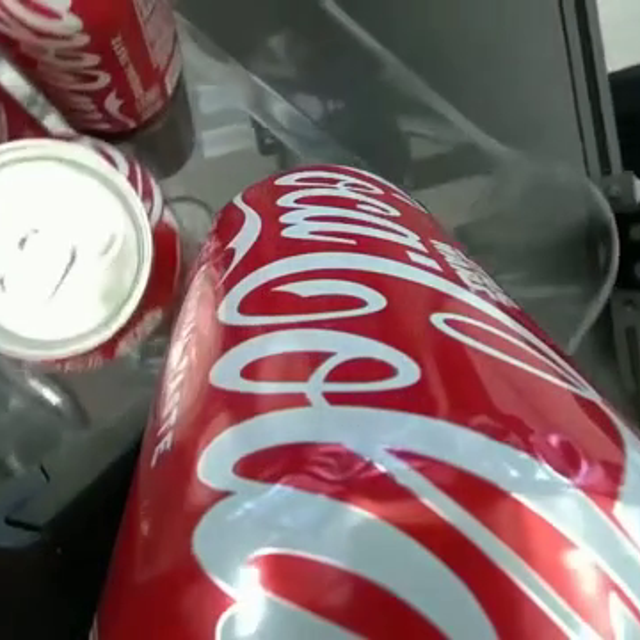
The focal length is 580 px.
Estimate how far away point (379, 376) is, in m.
0.06
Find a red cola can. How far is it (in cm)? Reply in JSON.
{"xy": [400, 488], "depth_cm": 5.2}
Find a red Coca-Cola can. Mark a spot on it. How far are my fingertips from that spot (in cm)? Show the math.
Where the fingertips would meet: at (356, 426), depth ≈ 11.0 cm
Red Coca-Cola can: at (54, 248), depth ≈ 14.0 cm
Forward = object depth − fingertip depth = 14.0 − 11.0 = 3.0 cm
Right of the fingertips ≈ -7.1 cm
Down from the fingertips ≈ -3.8 cm
Total distance = √(forward² + right² + down²) = √(3.0² + (-7.1)² + (-3.8)²) = 8.6 cm
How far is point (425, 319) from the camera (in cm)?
7.0
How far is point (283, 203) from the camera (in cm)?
10.8
